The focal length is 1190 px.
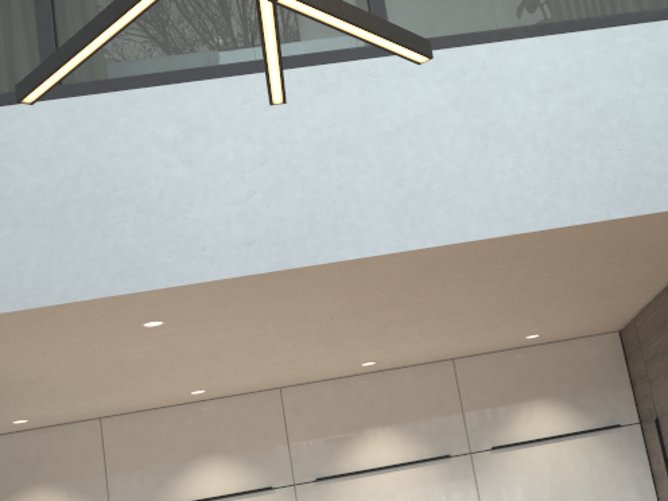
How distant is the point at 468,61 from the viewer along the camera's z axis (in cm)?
411

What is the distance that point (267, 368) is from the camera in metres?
5.39

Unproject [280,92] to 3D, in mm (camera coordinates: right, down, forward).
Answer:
(-73, -222, 1687)

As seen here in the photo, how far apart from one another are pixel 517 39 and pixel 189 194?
49.3 inches

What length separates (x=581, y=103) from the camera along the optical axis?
13.3 ft

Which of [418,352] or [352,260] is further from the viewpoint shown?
[418,352]

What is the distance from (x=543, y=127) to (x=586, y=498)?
240 centimetres

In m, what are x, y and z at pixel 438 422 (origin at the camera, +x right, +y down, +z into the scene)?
(0.51, 0.84, 5.84)

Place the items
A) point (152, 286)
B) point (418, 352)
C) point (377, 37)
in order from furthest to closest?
point (418, 352), point (152, 286), point (377, 37)

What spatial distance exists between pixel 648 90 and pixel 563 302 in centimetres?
128

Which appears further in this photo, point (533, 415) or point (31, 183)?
point (533, 415)

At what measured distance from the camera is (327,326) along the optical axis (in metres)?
4.79

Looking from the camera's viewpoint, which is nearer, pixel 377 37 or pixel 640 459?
pixel 377 37

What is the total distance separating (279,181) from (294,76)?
0.38m

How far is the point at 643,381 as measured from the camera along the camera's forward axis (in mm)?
5678

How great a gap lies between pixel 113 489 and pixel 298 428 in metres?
0.90

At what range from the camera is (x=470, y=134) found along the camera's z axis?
4.03 meters

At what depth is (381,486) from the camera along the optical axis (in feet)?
18.9

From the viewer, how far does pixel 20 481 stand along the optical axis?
577 cm

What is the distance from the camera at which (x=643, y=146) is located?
4.02 meters

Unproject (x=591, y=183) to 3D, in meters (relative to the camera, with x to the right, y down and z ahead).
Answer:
(0.87, -0.23, 3.98)

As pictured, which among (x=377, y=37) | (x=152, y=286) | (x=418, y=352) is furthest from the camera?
(x=418, y=352)

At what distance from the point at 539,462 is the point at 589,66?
237cm
